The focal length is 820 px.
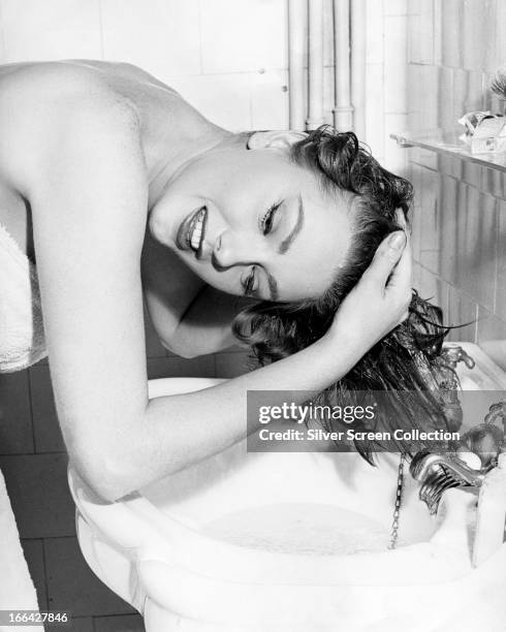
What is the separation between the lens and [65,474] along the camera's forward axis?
220 centimetres

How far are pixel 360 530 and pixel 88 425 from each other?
0.52 m

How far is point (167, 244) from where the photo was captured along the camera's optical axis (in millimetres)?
1085

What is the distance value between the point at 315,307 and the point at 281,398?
16 centimetres

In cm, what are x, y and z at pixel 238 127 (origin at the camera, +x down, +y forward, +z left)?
(-46, 201, 4)

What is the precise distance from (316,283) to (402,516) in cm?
38

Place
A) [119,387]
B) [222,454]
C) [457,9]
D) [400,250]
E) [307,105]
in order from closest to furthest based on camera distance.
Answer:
1. [119,387]
2. [400,250]
3. [222,454]
4. [457,9]
5. [307,105]

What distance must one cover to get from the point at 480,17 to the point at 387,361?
0.71 meters

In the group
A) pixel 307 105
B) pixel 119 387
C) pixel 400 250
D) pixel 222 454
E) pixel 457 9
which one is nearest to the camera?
pixel 119 387

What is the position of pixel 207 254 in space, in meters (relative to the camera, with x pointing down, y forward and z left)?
(-0.08, 1.05, 0.06)

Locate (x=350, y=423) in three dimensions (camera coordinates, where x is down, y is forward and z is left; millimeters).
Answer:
(160, 1222, -145)

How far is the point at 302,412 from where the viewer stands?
122 cm

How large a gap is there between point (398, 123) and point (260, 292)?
1.11 meters

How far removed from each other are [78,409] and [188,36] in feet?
4.32

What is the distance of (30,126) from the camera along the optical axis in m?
0.93

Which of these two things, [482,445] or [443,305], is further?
[443,305]

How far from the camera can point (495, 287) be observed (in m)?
1.43

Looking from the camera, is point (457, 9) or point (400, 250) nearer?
point (400, 250)

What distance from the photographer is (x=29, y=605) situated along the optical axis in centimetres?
108

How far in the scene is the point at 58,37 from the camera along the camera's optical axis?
6.38ft

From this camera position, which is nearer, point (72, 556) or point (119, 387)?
point (119, 387)

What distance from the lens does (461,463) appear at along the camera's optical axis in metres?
0.91

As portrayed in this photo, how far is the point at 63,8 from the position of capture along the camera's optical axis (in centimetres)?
193
